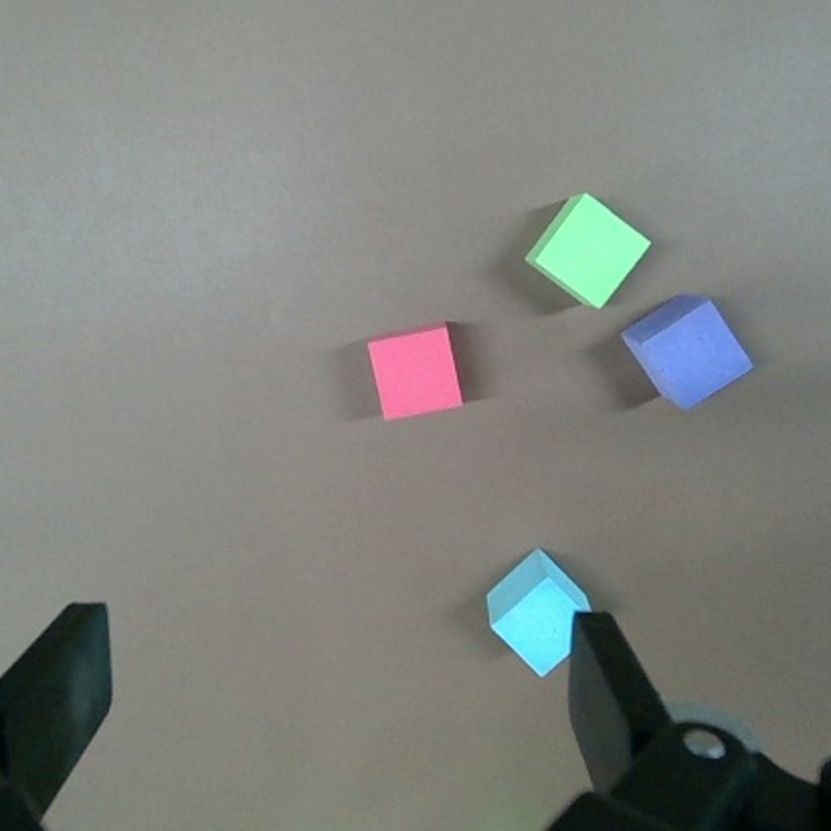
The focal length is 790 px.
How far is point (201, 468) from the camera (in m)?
0.67
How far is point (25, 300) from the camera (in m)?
0.65
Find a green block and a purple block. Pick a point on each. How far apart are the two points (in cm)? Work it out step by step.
Green block: pixel (589, 249), depth: about 56.7 cm
Purple block: pixel (682, 344), depth: about 57.4 cm
Gap across the image: about 9.8 cm
Depth gap = 57.4 - 56.7 = 0.7 cm
Distance = sqrt(gap across the image^2 + depth gap^2) = sqrt(9.8^2 + 0.7^2) = 9.8 cm
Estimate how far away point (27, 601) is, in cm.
69.0
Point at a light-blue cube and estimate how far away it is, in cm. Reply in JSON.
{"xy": [534, 603], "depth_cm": 60.6}
